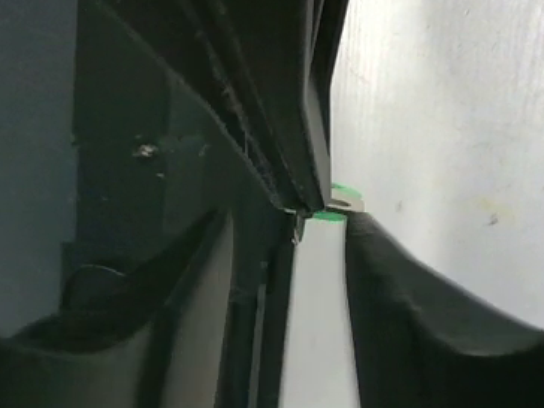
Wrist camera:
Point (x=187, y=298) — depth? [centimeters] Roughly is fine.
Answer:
Close to 9 cm.
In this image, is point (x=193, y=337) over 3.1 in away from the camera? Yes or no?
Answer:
yes
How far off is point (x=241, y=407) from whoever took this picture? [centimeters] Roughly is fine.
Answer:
38 cm or so.
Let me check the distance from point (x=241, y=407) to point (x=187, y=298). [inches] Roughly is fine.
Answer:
My estimate is 12 in.
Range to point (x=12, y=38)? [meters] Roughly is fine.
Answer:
About 0.39 m from the camera.
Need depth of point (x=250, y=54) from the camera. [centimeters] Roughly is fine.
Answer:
Roughly 10 cm from the viewpoint.
